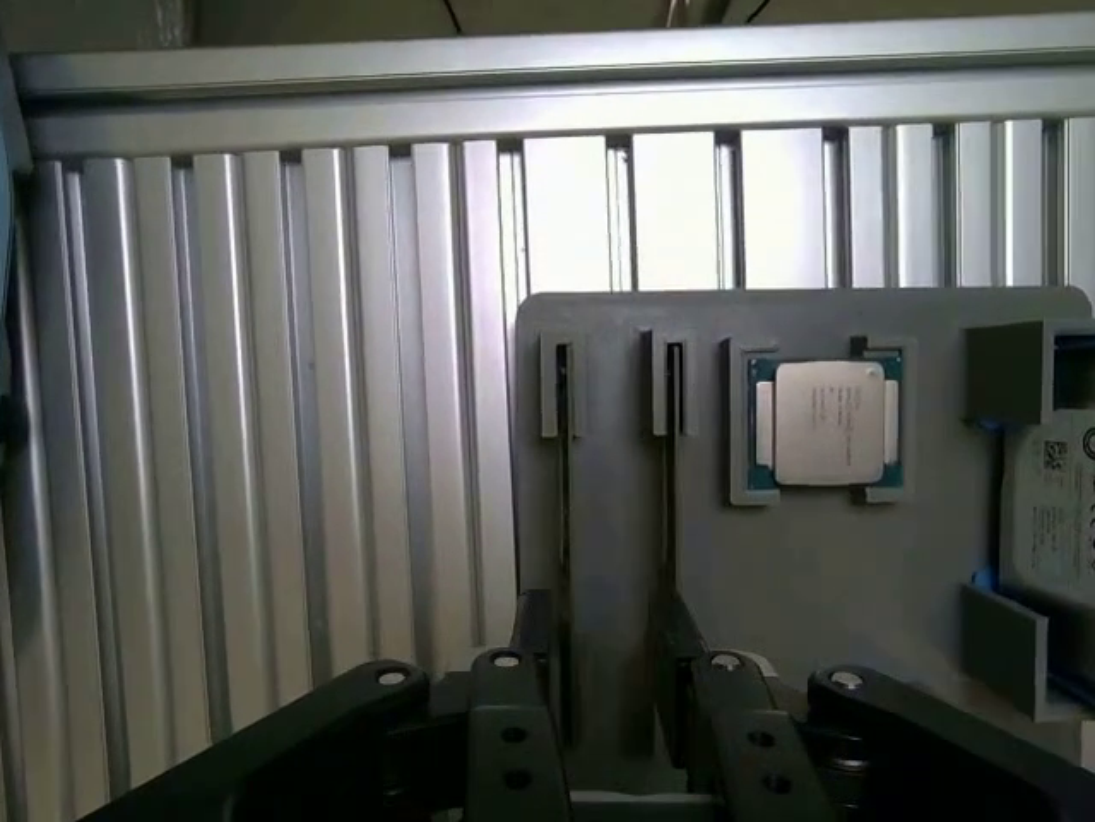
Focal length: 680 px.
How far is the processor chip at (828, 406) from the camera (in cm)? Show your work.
Real size ≈ 4.2 cm
Edge pixels: (828, 362), (828, 485)
Size in the image = 485 - 362 = 123 px
Depth = focal length * real size / size in the image = 680 * 4.2 / 123 = 23.2 cm
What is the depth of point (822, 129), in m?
0.247
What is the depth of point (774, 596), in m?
0.244
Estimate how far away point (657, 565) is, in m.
0.244
